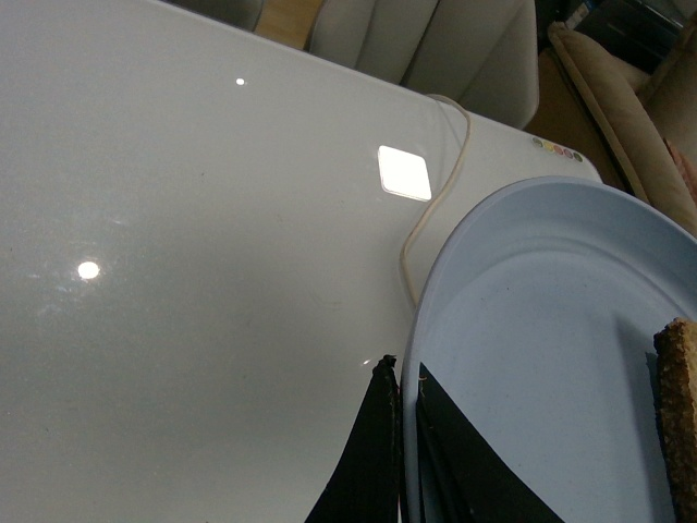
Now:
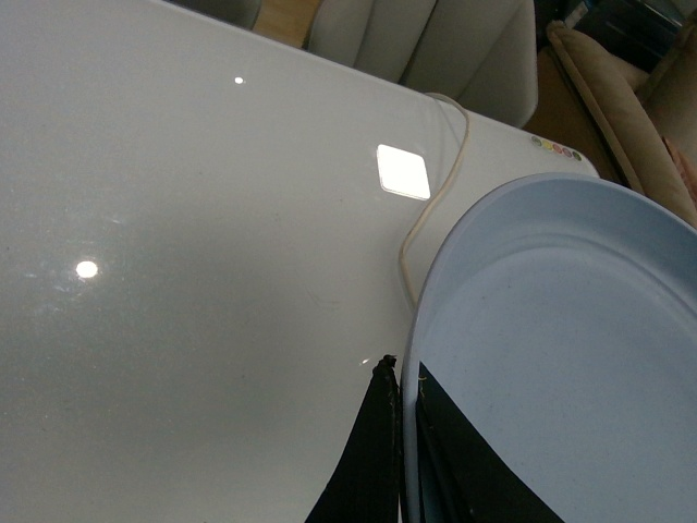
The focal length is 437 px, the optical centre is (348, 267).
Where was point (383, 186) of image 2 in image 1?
[385, 188]
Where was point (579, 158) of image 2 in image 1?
[580, 159]
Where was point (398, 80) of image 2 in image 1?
[399, 81]
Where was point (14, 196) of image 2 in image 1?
[17, 197]
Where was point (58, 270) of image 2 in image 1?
[60, 271]
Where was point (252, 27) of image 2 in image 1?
[253, 29]
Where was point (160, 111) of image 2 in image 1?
[162, 113]
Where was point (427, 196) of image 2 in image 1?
[428, 197]
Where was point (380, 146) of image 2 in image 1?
[382, 147]
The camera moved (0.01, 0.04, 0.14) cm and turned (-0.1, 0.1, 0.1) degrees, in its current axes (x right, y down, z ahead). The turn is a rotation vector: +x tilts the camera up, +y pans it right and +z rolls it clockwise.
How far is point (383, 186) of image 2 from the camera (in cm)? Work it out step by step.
Same point in image 1: (385, 188)
Lens distortion: small
Without the rotation = (385, 188) rotated by (0.1, -0.1, -0.1) degrees = (384, 187)
Parallax in x = 384 - 383 = 1 px, too small to triangulate
Depth ~ 55.3 cm
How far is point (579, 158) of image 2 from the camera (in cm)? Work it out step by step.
Same point in image 1: (580, 159)
Lens distortion: small
Without the rotation = (580, 159) rotated by (0.1, -0.1, -0.1) degrees = (579, 158)
Parallax in x = 579 - 579 = 0 px, too small to triangulate
Depth ~ 84.5 cm
